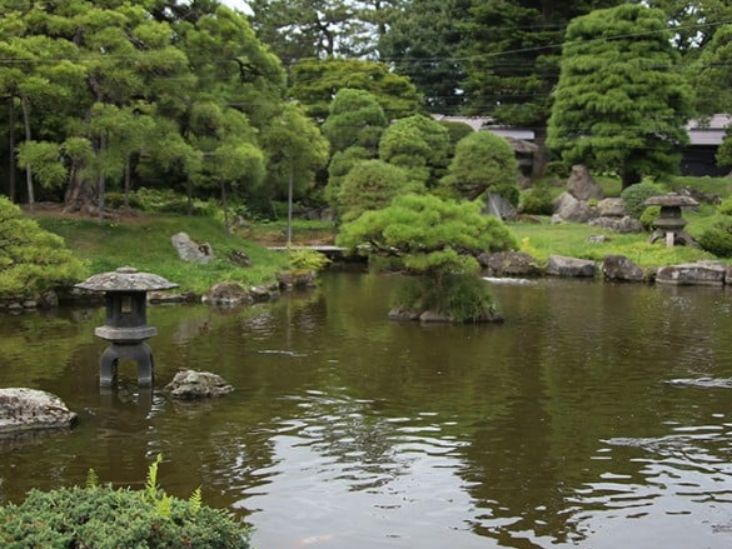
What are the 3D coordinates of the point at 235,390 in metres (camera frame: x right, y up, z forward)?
(-1.86, -1.66, 13.49)

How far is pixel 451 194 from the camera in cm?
3938

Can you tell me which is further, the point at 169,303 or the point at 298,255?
the point at 298,255

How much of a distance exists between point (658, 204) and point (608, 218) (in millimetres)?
3762

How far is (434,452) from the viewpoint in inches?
414

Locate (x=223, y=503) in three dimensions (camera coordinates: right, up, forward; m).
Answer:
(-1.34, -2.15, 8.90)

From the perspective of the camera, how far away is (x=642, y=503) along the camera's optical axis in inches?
347

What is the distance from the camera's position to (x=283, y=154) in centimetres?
3377

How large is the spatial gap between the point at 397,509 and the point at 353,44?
49920 mm

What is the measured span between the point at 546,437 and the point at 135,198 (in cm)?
2472

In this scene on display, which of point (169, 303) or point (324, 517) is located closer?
point (324, 517)

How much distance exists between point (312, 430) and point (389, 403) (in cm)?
173

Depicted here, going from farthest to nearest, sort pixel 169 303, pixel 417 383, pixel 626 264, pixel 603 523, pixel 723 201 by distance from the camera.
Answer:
1. pixel 723 201
2. pixel 626 264
3. pixel 169 303
4. pixel 417 383
5. pixel 603 523

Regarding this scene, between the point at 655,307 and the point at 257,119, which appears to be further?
the point at 257,119

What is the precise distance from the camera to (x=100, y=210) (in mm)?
27004

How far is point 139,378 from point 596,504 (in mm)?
7218

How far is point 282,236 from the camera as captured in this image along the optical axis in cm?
3717

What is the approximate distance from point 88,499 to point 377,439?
5.80 m

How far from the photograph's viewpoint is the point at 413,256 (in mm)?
19971

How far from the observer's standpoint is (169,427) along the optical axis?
1150 centimetres

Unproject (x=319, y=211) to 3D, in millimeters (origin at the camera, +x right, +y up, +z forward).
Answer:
(-2064, 2820, 41922)

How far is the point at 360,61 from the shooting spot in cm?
4658

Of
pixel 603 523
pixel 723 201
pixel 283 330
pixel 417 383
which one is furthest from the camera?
pixel 723 201
